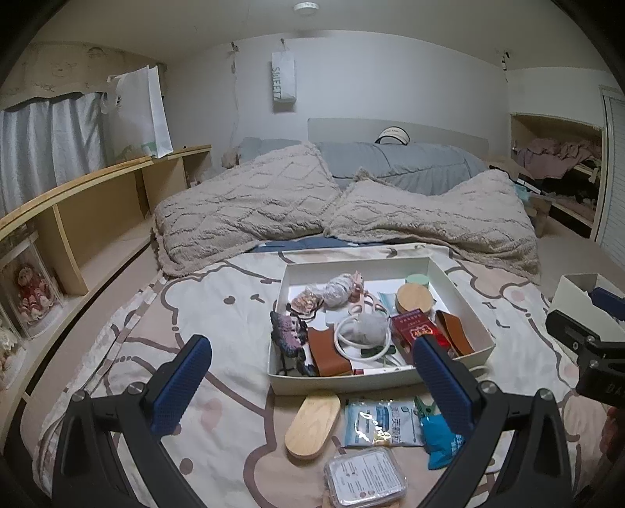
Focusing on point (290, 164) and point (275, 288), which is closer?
point (275, 288)

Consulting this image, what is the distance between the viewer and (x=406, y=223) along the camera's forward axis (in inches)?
24.54

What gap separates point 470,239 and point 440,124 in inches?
35.41

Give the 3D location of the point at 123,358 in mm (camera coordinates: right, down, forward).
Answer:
(-313, 151, 289)

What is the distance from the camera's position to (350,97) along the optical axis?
3.332 ft

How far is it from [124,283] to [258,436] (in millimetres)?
538

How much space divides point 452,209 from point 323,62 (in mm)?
1021

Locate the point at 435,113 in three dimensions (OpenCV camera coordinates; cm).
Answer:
(67.4, -83.3, 96.7)

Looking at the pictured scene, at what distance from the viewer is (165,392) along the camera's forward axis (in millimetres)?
65

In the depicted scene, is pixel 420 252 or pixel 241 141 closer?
pixel 420 252

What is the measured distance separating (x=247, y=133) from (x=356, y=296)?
47.64 inches

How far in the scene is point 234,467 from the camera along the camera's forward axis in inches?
7.27

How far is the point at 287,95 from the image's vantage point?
3.461ft

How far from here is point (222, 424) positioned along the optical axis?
231 millimetres

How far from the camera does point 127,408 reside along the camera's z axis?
5.1cm

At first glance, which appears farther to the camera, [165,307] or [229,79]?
[229,79]

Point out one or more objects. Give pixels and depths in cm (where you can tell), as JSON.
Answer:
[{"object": "clear plastic case", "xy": [365, 479]}, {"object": "clear sachet", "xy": [381, 424]}, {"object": "white shallow box", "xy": [375, 381], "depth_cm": 25.8}]

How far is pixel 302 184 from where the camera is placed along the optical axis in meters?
0.76
